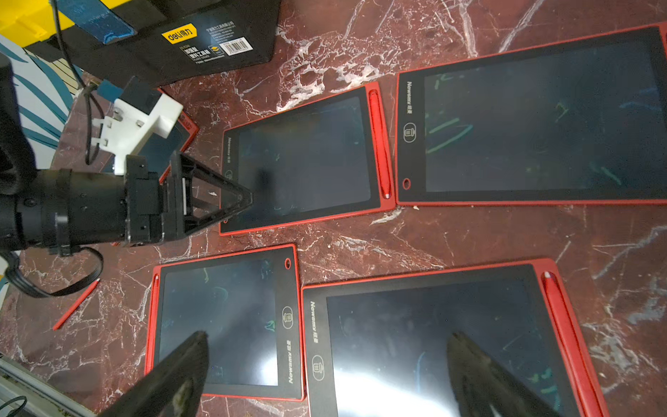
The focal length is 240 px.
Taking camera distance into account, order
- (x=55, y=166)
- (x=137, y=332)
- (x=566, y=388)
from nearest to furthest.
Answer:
1. (x=566, y=388)
2. (x=137, y=332)
3. (x=55, y=166)

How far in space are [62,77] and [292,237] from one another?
72.0cm

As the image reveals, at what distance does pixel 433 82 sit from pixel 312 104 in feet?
0.464

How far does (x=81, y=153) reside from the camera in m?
0.459

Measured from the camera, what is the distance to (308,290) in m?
0.254

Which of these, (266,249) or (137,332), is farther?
(137,332)

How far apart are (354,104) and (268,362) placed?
283 mm

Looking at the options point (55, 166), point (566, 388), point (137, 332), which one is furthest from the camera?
point (55, 166)

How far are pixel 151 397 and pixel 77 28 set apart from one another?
44.4 cm

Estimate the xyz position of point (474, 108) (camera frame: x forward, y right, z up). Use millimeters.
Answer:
(240, 138, 92)

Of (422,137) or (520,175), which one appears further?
(422,137)

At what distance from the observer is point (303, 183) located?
11.18 inches

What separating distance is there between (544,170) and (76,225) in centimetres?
37.6

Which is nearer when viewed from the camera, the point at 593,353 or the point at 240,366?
the point at 593,353

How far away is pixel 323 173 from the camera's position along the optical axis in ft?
0.912

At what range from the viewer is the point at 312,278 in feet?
0.854

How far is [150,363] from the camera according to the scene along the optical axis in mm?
298

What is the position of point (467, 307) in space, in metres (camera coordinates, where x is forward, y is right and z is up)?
(0.210, 0.114, -0.079)

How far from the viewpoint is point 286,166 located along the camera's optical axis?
296 mm

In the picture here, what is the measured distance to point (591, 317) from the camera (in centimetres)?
18.7

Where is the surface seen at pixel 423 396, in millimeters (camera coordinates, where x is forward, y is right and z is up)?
(206, 75, -147)

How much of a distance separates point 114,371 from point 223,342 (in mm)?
189

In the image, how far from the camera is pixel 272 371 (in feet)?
0.818
